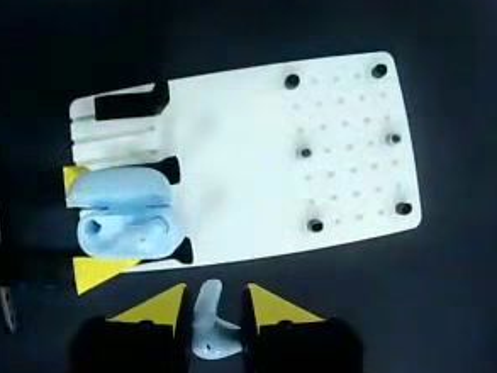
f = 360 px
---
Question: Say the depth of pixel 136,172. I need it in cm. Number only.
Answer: 15.1

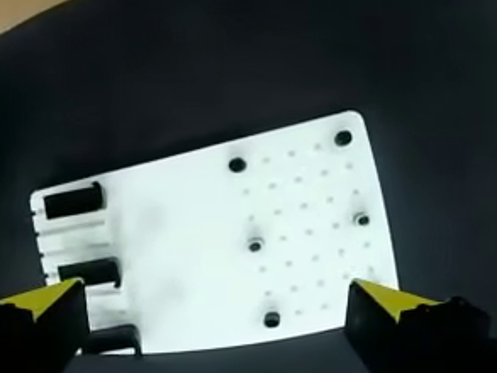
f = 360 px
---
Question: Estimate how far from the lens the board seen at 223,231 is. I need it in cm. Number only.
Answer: 27.0

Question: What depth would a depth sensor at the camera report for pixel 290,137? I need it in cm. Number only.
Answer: 26.5

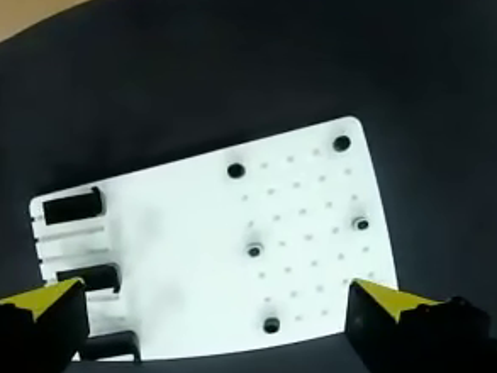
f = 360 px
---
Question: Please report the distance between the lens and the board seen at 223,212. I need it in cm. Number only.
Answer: 27.1

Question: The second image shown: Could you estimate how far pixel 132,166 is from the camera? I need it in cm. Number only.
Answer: 27.9

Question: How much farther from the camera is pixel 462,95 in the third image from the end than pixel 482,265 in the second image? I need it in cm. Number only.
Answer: 4.9

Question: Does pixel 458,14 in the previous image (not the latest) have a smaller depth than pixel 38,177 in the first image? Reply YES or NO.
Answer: YES

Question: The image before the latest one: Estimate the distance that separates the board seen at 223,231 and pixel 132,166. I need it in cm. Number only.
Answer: 8.9

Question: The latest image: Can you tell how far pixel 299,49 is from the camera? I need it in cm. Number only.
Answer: 27.3

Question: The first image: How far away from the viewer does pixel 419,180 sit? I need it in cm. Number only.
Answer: 29.7

